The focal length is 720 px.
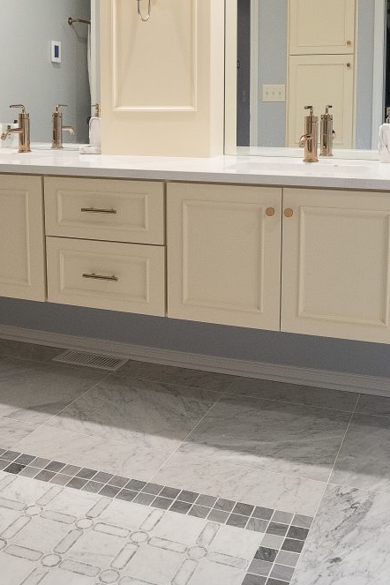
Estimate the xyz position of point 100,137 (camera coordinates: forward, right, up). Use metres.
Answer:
(2.89, -0.39, 0.64)

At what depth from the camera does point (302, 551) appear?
1.82m

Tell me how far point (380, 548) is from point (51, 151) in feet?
6.61

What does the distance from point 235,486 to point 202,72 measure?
55.9 inches

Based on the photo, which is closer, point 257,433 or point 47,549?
point 47,549

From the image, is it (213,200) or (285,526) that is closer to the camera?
(285,526)

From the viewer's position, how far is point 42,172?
248 centimetres

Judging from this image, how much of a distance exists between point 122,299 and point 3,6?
60.2 inches

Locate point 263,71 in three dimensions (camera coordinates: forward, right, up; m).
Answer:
(2.63, 0.26, 0.84)

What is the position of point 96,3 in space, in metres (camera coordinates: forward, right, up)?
(2.76, -0.40, 1.16)

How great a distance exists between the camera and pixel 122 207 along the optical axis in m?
2.40

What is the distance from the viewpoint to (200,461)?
223 centimetres

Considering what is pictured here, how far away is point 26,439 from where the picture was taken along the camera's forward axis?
7.79ft

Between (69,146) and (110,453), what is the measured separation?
4.49 feet

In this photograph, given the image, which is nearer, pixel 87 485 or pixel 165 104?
pixel 87 485

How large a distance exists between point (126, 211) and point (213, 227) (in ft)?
1.01

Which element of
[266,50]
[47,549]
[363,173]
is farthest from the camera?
[266,50]

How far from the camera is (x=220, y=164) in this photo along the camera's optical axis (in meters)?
2.47

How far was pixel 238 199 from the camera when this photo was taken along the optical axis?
2.24m

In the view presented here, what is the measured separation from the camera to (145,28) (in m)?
2.63

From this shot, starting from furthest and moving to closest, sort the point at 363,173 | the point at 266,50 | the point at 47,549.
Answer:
the point at 266,50 > the point at 363,173 > the point at 47,549

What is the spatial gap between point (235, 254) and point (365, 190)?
0.46m

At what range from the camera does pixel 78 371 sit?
2887 millimetres
